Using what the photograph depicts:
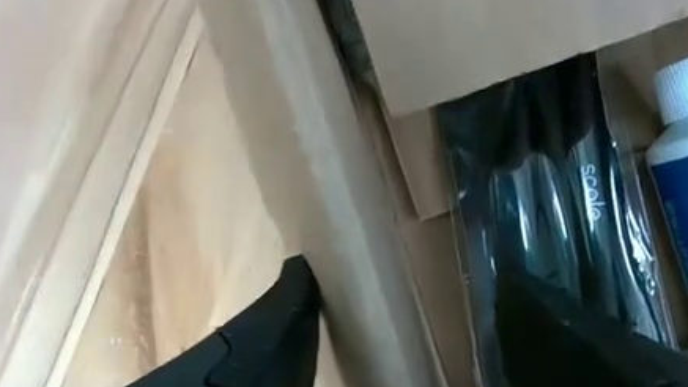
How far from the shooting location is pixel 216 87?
0.700 ft

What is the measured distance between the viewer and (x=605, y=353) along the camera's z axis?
6.6cm

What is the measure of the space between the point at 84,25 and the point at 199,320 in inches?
5.29

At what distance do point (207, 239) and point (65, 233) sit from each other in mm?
60

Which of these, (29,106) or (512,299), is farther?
(29,106)

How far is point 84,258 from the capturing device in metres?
0.211

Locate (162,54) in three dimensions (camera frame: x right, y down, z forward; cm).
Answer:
(-7.5, -5.8, 21.8)

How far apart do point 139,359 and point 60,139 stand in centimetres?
9.7

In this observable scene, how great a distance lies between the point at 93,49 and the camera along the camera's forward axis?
0.223 meters

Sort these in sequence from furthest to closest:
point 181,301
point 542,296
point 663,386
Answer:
point 181,301 > point 542,296 > point 663,386

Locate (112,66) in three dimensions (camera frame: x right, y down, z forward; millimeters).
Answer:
(-97, -53, 220)

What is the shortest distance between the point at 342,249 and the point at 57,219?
17.4 cm

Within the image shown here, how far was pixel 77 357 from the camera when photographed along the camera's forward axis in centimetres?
20.6

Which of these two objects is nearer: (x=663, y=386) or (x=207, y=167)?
(x=663, y=386)

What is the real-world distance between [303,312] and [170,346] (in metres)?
0.143

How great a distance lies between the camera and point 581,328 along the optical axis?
0.240ft

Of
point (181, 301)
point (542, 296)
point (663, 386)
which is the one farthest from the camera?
point (181, 301)

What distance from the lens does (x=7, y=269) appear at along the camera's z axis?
0.215 m

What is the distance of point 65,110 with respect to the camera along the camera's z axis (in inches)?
8.69

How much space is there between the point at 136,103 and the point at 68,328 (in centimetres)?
9.5

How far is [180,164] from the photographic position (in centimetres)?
21.1

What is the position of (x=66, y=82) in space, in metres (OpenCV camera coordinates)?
(-0.117, -0.047, 0.222)
